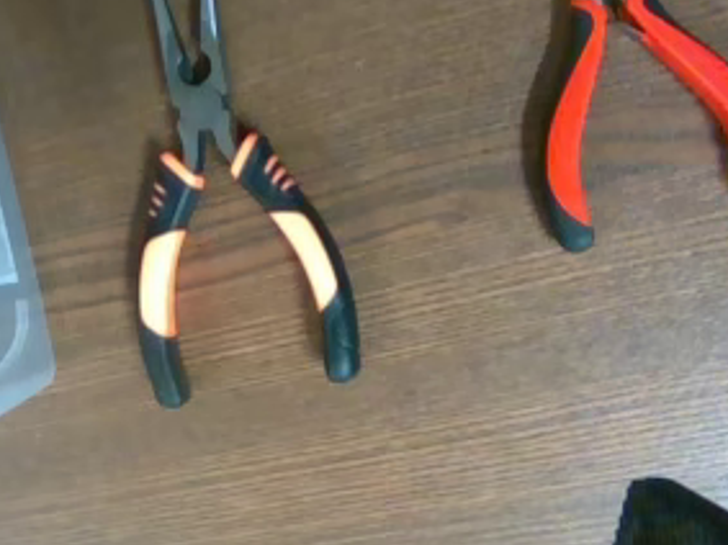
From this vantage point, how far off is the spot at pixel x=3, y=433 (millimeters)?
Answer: 317 mm
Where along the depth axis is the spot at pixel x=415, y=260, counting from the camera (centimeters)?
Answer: 30.0 cm
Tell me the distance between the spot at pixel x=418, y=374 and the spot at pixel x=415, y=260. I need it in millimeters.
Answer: 39 mm
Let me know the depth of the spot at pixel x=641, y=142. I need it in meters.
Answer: 0.291 m
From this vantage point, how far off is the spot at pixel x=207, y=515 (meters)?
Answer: 0.312 m
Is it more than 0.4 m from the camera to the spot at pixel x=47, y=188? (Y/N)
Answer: N
